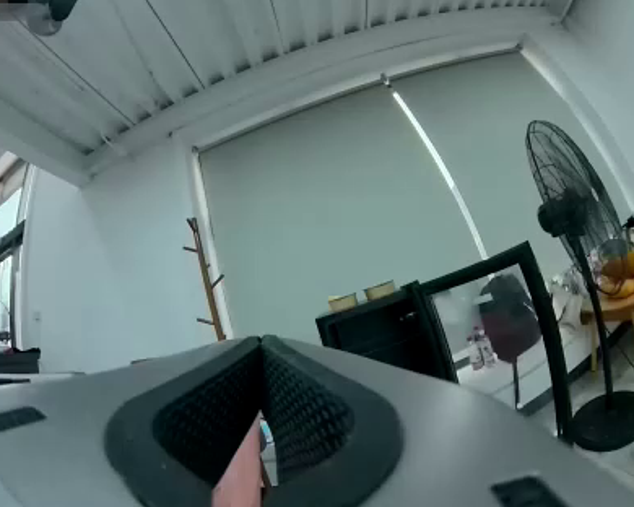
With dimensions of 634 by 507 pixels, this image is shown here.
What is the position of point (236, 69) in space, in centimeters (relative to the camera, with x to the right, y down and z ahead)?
(-57.7, -143.5, 151.6)

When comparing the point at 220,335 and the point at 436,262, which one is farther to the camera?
the point at 436,262

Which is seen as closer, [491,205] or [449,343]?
[449,343]

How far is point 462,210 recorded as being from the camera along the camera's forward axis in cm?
158.3

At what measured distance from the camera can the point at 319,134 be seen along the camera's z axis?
1.712 m

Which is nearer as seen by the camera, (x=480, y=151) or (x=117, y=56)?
(x=117, y=56)

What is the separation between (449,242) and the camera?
1565 millimetres

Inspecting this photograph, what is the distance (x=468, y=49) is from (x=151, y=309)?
331.7 centimetres

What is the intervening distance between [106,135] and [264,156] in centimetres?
148.0

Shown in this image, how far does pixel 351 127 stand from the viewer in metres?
1.705

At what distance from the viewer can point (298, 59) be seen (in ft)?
5.050

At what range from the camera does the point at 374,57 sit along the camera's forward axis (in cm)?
159.4

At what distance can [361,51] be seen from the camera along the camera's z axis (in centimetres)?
154.9

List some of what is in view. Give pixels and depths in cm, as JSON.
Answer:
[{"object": "cabinet", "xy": [386, 325], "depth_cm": 90.2}]

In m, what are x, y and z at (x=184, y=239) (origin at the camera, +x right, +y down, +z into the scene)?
(-0.866, -0.077, 1.461)

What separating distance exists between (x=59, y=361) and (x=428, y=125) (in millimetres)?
3661

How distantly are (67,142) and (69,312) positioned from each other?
1553 mm

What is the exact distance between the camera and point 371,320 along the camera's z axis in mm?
901
